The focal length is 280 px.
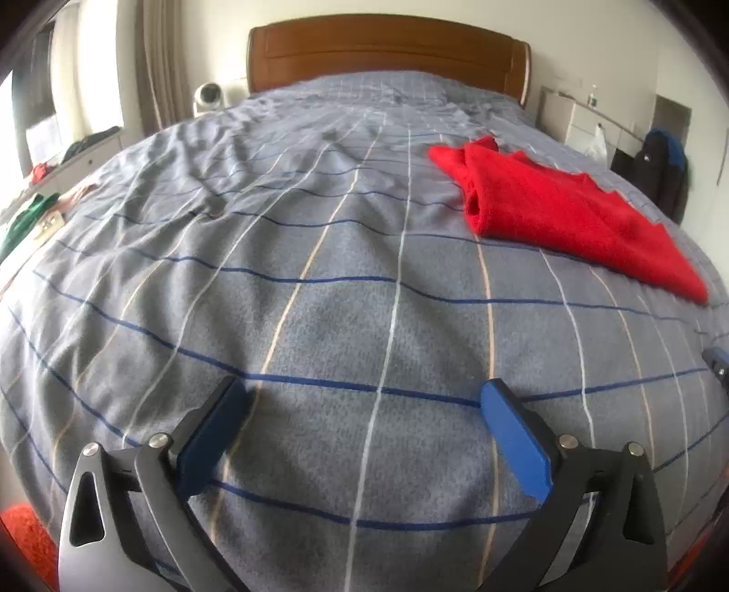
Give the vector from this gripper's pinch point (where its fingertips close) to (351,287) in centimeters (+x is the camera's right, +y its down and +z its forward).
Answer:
(-0.5, -4.2, 0.2)

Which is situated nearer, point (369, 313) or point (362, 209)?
point (369, 313)

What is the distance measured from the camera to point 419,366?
0.104m

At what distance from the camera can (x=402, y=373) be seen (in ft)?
0.335

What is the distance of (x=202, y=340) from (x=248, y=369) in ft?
0.093

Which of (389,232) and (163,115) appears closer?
(389,232)

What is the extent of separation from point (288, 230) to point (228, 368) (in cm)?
9.9

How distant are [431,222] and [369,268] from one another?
0.237 ft

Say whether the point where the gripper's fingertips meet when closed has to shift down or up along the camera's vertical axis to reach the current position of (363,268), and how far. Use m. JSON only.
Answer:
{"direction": "up", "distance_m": 0.052}

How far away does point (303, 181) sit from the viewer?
23.2 cm

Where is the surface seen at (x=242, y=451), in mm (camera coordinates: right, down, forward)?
(-42, 52, 82)

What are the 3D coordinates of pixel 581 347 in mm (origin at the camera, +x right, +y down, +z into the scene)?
(109, 22, 108)

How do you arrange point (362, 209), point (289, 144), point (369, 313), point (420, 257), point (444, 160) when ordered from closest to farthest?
point (369, 313), point (420, 257), point (362, 209), point (444, 160), point (289, 144)

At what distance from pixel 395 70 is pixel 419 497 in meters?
1.704

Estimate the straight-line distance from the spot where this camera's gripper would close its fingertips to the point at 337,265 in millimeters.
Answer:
57

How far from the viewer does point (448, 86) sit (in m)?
1.069

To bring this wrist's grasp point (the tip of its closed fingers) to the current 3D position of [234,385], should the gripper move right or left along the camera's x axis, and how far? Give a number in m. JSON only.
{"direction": "left", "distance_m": 0.045}

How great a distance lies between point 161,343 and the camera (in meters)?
0.107

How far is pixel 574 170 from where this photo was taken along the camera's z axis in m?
0.385

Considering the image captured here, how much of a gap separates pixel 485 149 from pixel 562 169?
293 millimetres

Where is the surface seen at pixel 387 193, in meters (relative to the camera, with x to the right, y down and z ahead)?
(0.020, -0.087, 0.214)

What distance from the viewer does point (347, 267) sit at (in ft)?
0.468

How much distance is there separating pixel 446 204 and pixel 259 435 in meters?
0.203

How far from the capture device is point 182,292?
0.421ft

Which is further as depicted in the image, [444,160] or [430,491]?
[444,160]

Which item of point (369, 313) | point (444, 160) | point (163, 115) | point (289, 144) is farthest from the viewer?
point (163, 115)

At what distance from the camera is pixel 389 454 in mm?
83
